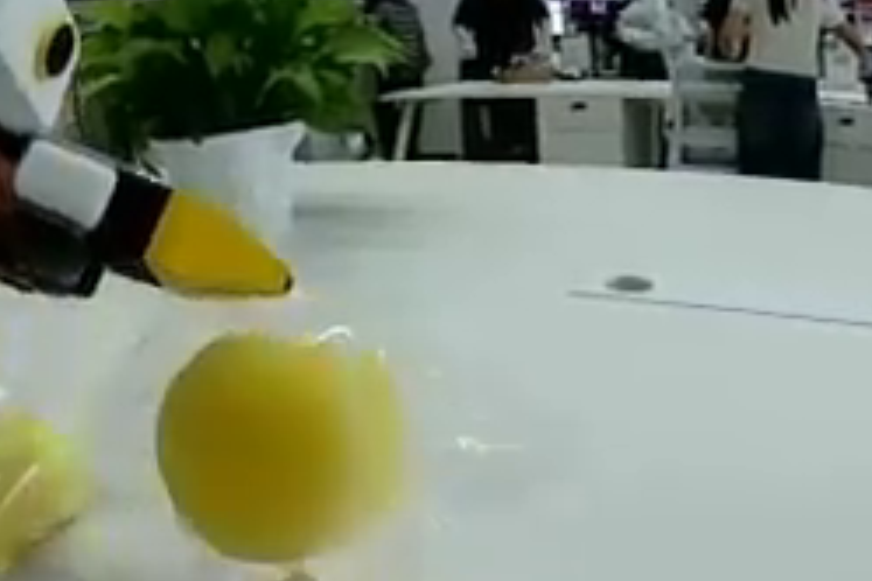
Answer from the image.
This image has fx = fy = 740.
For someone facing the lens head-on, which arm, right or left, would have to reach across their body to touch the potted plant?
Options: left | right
left

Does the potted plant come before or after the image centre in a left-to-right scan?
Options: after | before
before

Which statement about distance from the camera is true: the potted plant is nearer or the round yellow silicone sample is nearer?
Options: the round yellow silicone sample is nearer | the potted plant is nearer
the round yellow silicone sample is nearer

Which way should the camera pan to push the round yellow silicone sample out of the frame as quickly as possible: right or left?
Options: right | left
right

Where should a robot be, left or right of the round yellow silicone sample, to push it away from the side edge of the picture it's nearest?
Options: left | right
left

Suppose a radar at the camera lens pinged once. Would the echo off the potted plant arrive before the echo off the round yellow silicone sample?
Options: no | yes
no

